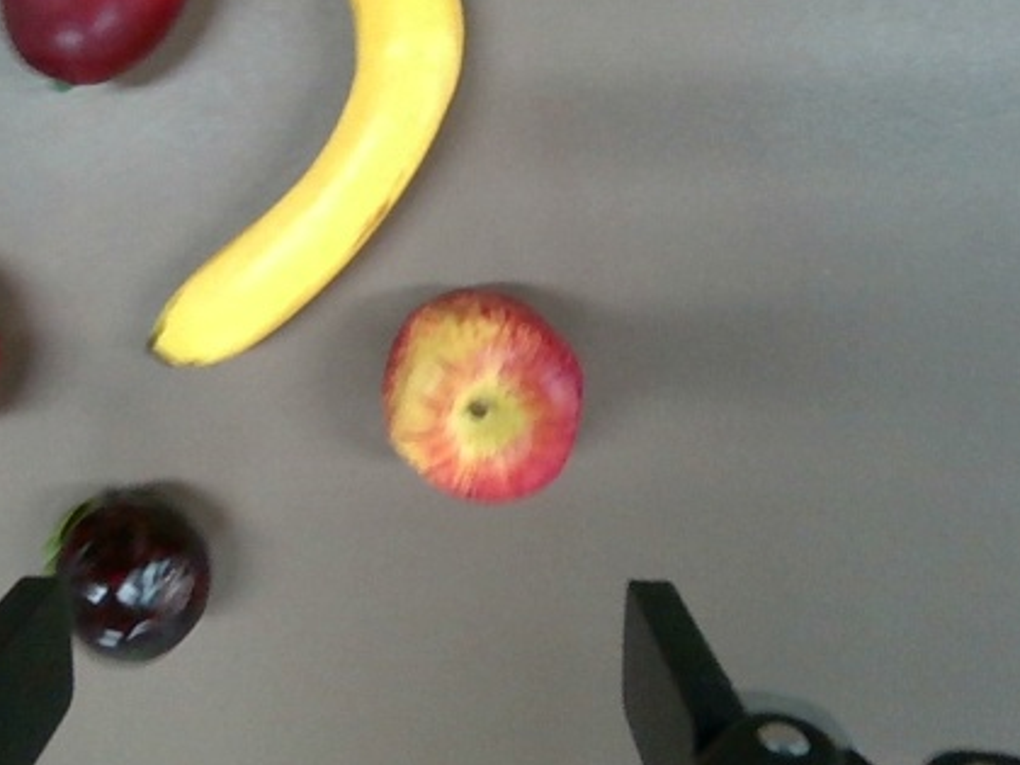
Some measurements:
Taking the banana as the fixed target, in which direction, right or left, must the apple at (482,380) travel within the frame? left
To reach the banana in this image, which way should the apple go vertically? up
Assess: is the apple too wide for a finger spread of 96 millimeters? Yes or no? no
